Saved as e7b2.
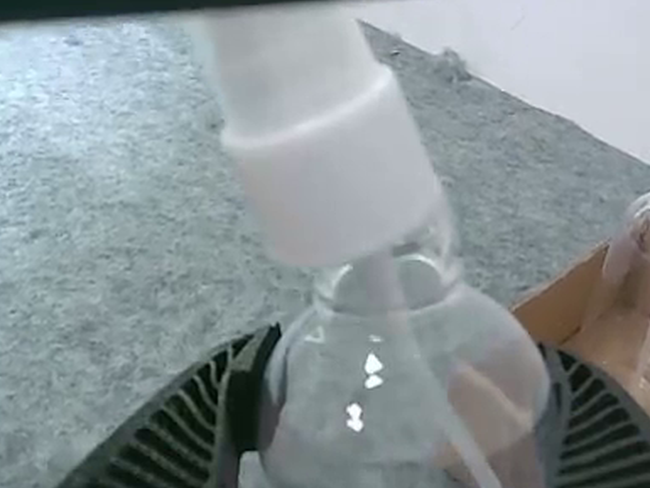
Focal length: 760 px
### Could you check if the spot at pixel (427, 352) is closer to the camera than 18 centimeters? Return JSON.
{"answer": true}

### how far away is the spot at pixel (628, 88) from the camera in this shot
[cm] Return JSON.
{"answer_cm": 50.3}

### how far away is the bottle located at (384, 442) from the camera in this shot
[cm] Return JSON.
{"answer_cm": 10.3}

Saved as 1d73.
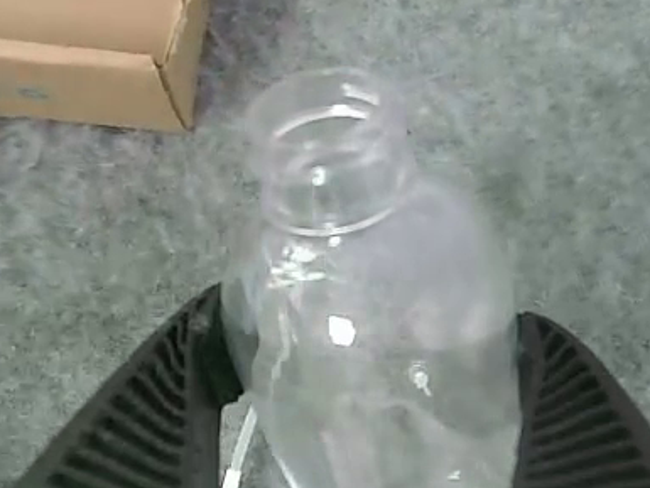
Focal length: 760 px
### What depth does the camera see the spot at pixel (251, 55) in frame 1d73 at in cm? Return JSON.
{"answer_cm": 26.0}

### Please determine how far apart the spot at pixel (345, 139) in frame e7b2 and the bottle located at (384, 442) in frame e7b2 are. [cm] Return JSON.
{"answer_cm": 4.4}

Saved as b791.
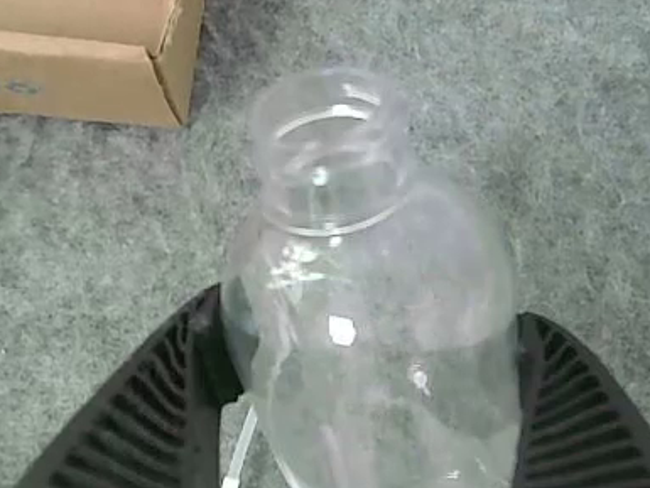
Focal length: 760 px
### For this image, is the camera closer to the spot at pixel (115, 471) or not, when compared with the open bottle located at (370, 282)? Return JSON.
{"answer": true}

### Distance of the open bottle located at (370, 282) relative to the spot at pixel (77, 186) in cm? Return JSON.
{"answer_cm": 13.8}

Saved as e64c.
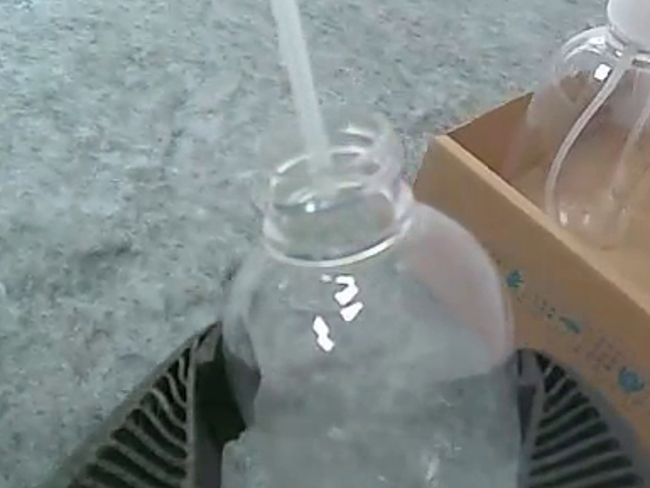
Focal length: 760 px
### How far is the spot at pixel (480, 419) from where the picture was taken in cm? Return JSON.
{"answer_cm": 11.6}

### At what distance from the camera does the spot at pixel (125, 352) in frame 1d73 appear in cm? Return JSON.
{"answer_cm": 23.6}

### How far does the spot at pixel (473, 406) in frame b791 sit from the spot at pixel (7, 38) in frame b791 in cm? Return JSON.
{"answer_cm": 13.9}

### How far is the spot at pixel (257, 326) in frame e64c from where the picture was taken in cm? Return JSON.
{"answer_cm": 11.5}

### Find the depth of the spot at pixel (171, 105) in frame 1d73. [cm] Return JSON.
{"answer_cm": 21.6}

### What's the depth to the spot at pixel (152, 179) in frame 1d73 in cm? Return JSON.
{"answer_cm": 24.8}

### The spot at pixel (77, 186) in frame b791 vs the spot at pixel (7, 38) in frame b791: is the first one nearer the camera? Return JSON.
{"answer": false}

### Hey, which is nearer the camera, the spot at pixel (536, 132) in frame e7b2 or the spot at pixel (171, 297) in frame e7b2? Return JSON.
{"answer": "spot at pixel (171, 297) in frame e7b2"}

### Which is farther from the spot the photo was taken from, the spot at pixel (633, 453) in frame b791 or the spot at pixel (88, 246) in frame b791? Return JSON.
{"answer": "spot at pixel (88, 246) in frame b791"}

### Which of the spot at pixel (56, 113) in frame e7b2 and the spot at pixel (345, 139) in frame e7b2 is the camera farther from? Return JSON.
{"answer": "spot at pixel (56, 113) in frame e7b2"}

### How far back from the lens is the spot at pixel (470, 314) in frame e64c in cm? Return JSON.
{"answer_cm": 11.2}

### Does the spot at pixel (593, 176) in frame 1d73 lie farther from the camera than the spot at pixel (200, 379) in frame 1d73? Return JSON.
{"answer": true}

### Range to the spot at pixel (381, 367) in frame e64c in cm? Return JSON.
{"answer_cm": 11.1}

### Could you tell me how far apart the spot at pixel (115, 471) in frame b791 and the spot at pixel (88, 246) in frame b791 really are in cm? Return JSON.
{"answer_cm": 14.3}

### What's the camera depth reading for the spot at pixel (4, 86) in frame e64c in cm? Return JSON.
{"answer_cm": 28.7}

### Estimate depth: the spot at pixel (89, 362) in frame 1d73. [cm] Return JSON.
{"answer_cm": 23.5}

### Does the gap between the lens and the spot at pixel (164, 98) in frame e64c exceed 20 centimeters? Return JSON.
{"answer": true}

